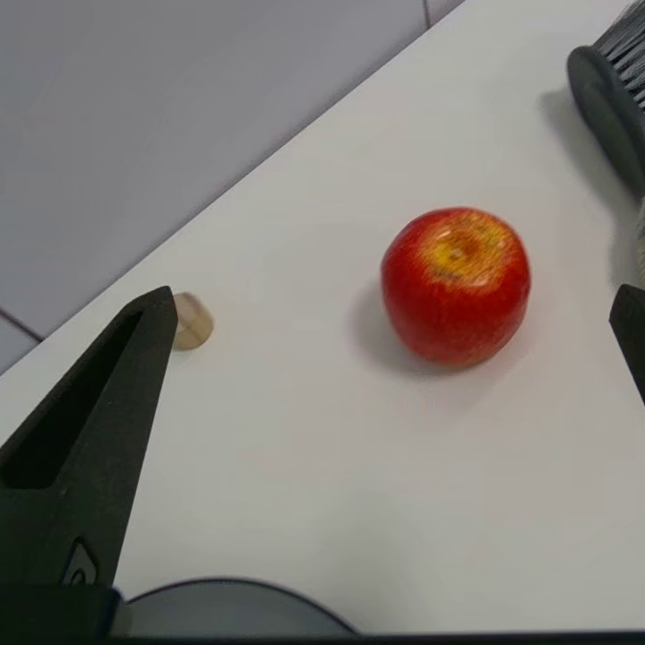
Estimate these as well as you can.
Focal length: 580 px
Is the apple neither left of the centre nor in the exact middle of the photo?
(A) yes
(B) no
A

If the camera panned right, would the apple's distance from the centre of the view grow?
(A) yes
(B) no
B

